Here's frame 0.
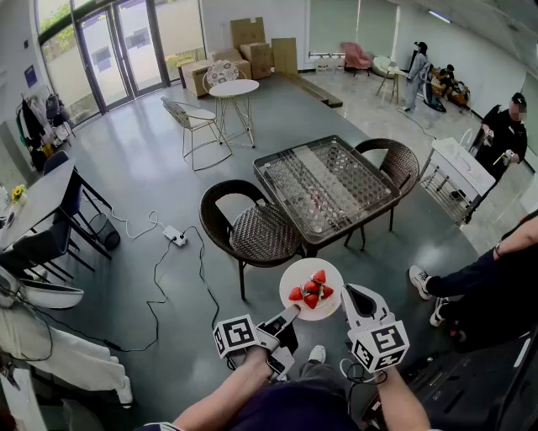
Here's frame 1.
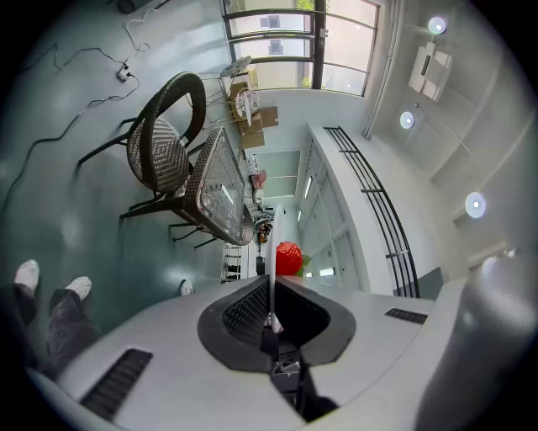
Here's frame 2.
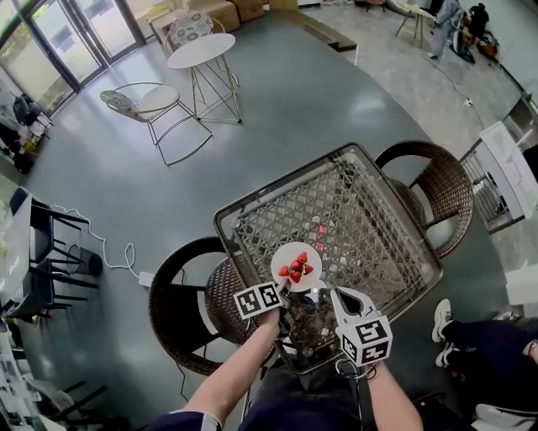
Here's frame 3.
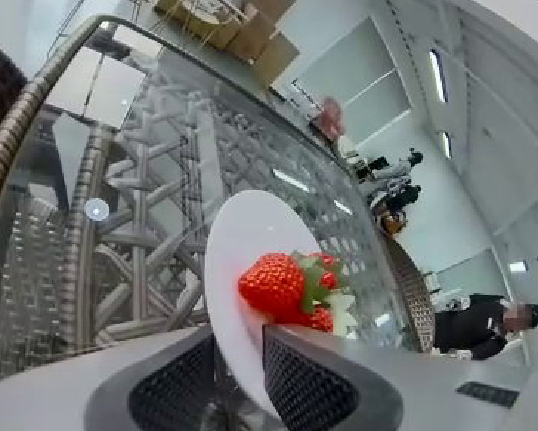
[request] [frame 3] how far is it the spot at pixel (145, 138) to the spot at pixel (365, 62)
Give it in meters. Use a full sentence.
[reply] Measured in 3D, the distance from the spot at pixel (145, 138) to the spot at pixel (365, 62) is 5.28 meters.
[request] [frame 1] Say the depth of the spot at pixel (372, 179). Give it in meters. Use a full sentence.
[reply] The spot at pixel (372, 179) lies at roughly 2.64 meters from the camera.
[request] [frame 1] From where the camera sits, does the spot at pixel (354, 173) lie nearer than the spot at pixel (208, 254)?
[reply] no
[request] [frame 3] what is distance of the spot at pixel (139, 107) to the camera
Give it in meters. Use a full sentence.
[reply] Along the camera's viewing axis, the spot at pixel (139, 107) is 0.15 meters out.
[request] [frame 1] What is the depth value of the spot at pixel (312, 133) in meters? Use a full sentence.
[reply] Looking through the camera, the spot at pixel (312, 133) is about 3.51 meters away.
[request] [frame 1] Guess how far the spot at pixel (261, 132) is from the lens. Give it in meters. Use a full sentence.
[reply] The camera sees the spot at pixel (261, 132) at a depth of 3.96 meters.
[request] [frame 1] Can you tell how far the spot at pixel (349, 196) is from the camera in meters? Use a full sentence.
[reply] Looking through the camera, the spot at pixel (349, 196) is about 2.24 meters away.
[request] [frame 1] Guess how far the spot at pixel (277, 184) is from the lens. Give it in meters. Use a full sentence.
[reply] The estimated depth of the spot at pixel (277, 184) from the camera is 6.52 meters.
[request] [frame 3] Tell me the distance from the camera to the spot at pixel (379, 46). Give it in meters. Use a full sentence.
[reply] The camera is separated from the spot at pixel (379, 46) by 3.64 meters.
